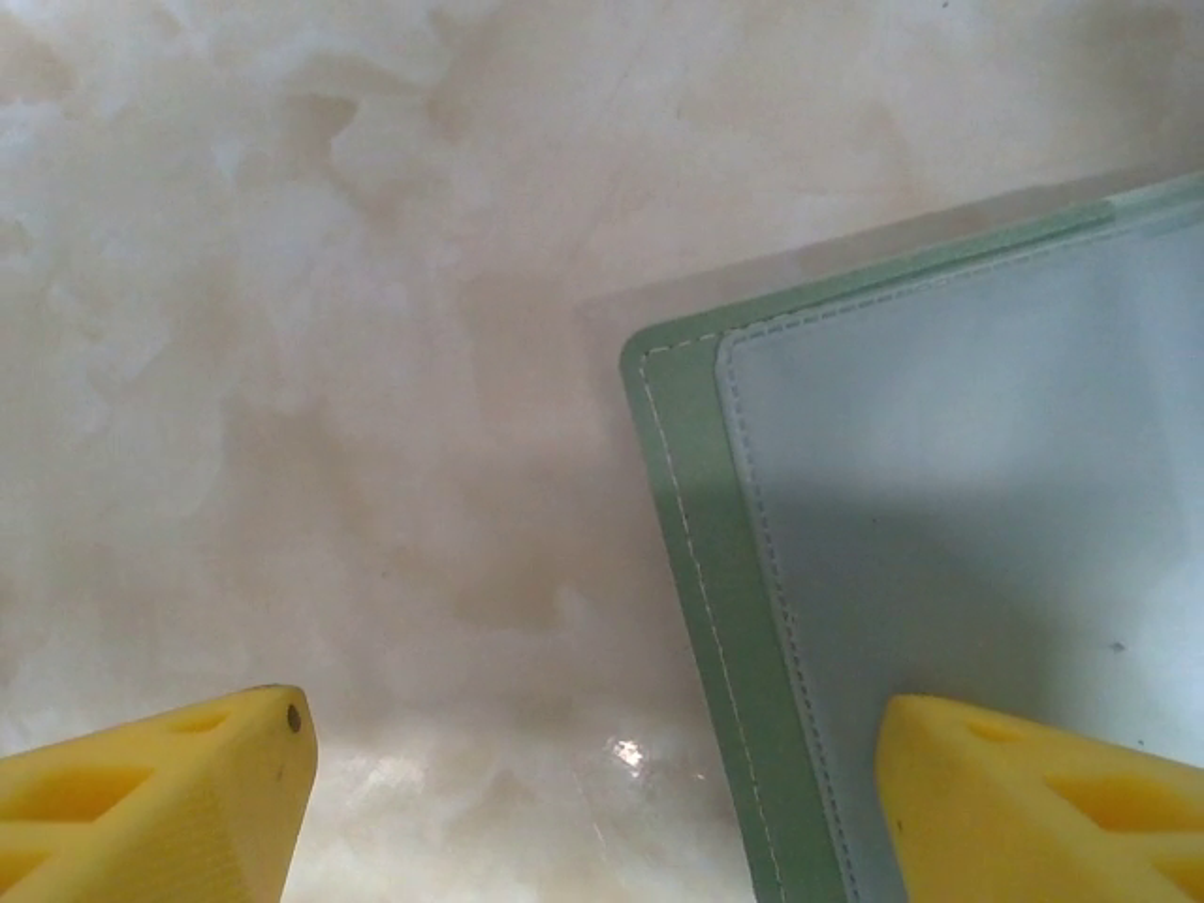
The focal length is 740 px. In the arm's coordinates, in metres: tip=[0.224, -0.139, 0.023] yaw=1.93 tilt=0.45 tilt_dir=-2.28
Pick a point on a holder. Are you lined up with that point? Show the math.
Holder: at (941, 527)
Spot straight below the gripper: (619, 684)
Gap right in the image ≈ 0.042 m
Gap up in the image ≈ 0.026 m
Image right, in the arm's axes = (cos(yaw), sin(yaw)) = (cos(1.93), sin(1.93)) = (-0.352, 0.936)
Image up, in the arm's axes = (-sin(yaw), cos(yaw)) = (-0.936, -0.352)
Move = gap right * image right + gap up * image up = 0.042 * (-0.352, 0.936) + 0.026 * (-0.936, -0.352) = (-0.039, 0.030) m
Target = tip + move = (0.224, -0.139) + (-0.039, 0.030) = (0.185, -0.109) m
Length of the move = sqrt((-0.039)^2 + 0.030^2) = 0.049 m
Lined up (within 0.02 m)? 0.049 >= 0.02, so no
